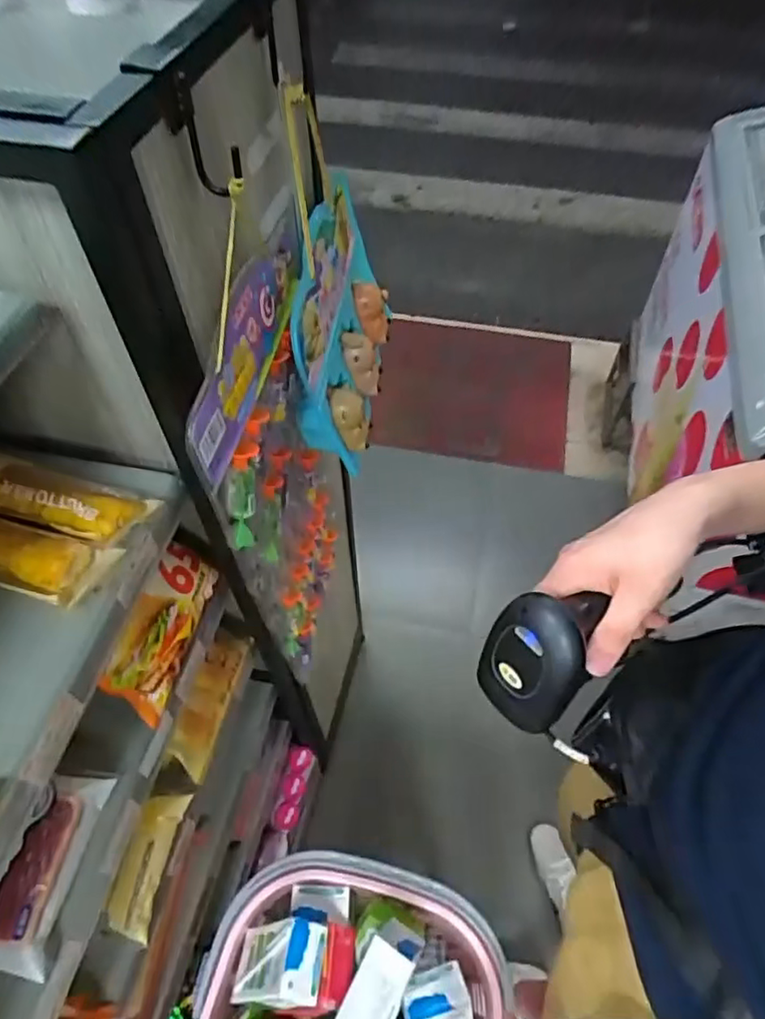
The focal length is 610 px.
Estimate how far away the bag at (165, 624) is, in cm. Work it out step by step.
Endpoints: (196, 554), (127, 702)
Real span ≈ 15.2 cm
Apparent span = √((196 - 127)² + (702 - 554)²) = 163 px
Depth = focal length × real span / apparent span = 610 × 15.2 / 163 = 56.9 cm
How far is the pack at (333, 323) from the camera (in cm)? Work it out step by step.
Endpoints: (347, 182), (305, 441)
Real span ≈ 27.9 cm
Apparent span = √((347 - 305)² + (441 - 182)²) = 262 px
Depth = focal length × real span / apparent span = 610 × 27.9 / 262 = 65.0 cm
